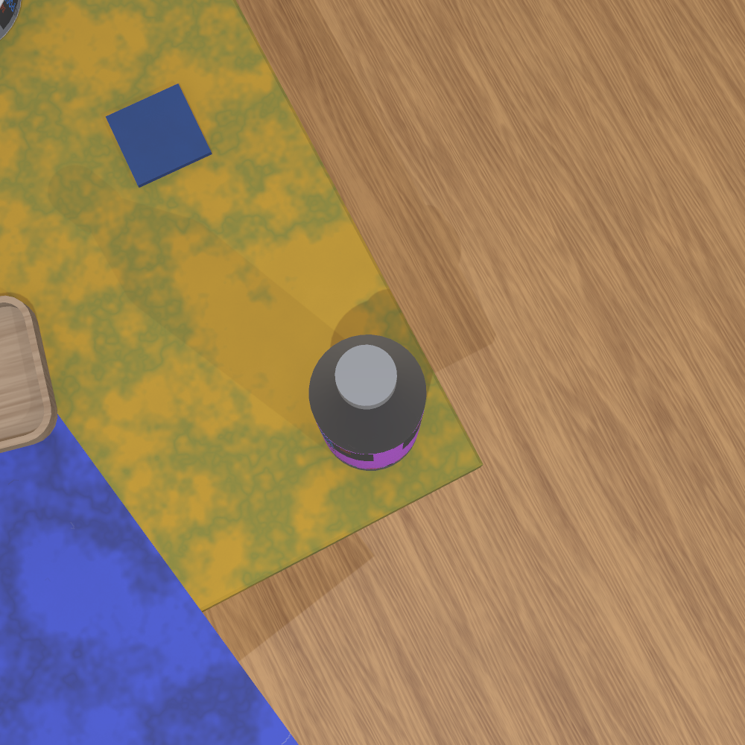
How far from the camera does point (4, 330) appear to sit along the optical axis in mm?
766

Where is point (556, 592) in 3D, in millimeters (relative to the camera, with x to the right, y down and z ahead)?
(236, 283, 1521)

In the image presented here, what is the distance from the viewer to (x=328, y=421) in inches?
24.26

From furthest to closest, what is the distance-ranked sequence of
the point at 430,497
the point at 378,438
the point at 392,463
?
the point at 430,497
the point at 392,463
the point at 378,438

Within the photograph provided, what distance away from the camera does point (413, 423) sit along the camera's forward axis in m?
0.622

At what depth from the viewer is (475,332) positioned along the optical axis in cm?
157.7

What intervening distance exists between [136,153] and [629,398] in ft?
3.077

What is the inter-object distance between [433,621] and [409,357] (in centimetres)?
95.0

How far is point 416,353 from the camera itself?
2.509 ft

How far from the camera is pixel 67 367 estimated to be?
0.765 metres

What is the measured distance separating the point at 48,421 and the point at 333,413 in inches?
9.04

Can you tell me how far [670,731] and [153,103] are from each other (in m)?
1.078

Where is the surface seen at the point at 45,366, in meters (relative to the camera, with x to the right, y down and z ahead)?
(-0.210, -0.004, 0.760)

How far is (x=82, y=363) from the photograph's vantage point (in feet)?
2.513

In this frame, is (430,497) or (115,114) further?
(430,497)

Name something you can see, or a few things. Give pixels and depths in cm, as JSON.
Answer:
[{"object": "tile", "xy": [159, 135], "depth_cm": 78.6}]

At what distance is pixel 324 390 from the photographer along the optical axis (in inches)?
24.02

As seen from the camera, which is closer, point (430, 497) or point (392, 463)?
point (392, 463)
